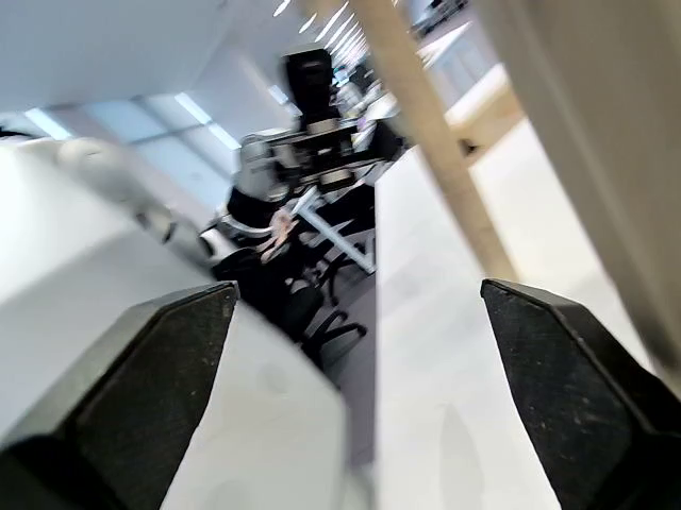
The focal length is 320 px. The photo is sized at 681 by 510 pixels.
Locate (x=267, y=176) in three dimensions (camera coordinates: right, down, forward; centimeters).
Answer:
(-9.1, -9.8, 33.8)

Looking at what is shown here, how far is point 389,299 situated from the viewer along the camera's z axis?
410 millimetres

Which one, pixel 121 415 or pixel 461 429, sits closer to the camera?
pixel 121 415

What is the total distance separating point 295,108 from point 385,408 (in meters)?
0.295

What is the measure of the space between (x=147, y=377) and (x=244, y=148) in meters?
0.326

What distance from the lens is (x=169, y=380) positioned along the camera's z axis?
0.069 meters

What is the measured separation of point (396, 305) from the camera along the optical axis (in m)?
0.391

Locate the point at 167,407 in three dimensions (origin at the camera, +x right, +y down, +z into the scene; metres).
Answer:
(-0.040, 0.030, 0.070)

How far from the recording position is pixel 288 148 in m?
0.317

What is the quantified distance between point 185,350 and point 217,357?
18 millimetres

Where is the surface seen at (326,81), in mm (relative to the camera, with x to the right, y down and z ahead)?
(-26, -177, 303)

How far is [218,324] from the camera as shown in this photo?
0.091 m

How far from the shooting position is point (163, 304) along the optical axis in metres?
0.070

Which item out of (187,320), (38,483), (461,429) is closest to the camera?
(38,483)

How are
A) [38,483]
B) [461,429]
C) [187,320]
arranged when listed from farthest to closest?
[461,429] > [187,320] > [38,483]

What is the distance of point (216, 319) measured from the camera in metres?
0.089

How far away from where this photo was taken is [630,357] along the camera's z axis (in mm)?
58

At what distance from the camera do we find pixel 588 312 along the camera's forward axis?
0.068 m

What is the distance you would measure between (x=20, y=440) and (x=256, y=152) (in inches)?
12.76

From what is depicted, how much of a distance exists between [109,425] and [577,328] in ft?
0.291

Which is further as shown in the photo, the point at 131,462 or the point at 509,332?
the point at 509,332

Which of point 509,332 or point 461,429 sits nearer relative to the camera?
point 509,332
